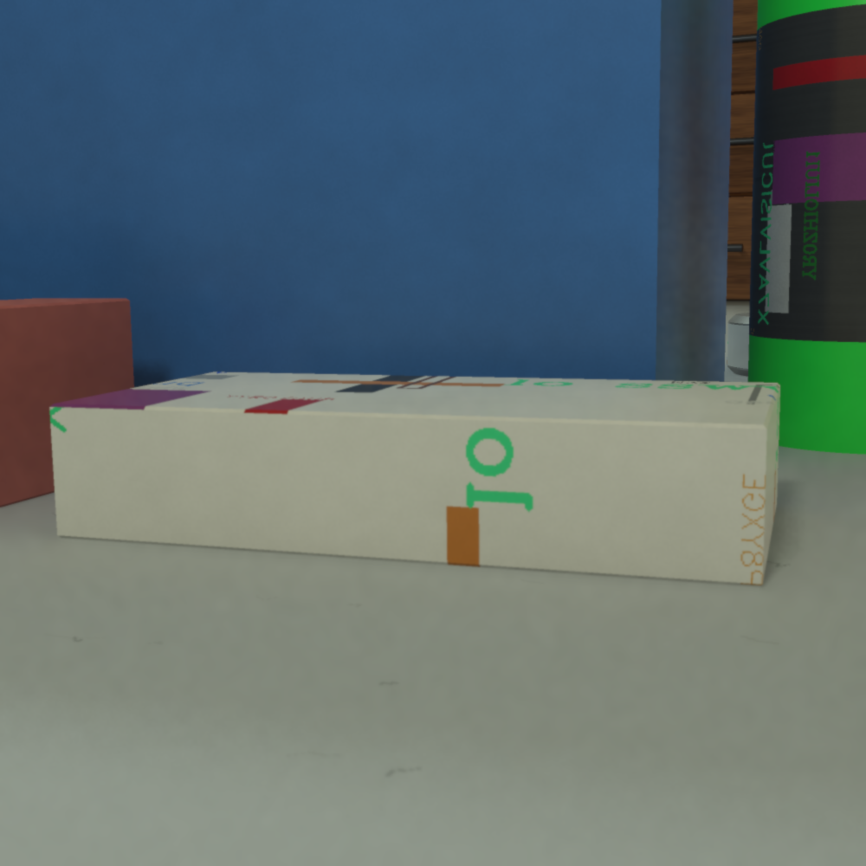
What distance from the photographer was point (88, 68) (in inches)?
17.02

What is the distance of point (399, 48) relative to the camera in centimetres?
39.5

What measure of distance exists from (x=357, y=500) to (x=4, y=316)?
0.14 metres

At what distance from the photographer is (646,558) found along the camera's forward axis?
10.38 inches

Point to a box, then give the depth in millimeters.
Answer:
[432,470], 276 millimeters

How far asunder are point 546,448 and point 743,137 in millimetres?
1557

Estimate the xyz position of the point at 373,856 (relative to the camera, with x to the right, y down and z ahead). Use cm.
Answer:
(-0.7, 5.1, 14.4)

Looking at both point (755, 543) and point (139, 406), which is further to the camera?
point (139, 406)

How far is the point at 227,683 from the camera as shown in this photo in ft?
0.67

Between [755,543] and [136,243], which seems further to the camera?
[136,243]

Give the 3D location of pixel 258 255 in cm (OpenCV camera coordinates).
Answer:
(-6.2, -6.3, 42.2)

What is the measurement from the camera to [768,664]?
0.21 meters

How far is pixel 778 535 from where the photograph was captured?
30.4 cm

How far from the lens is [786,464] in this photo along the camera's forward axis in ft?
1.33

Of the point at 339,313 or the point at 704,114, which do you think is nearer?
the point at 339,313

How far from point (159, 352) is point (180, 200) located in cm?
5.6

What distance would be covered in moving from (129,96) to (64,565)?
21.2cm

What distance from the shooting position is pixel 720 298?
623mm
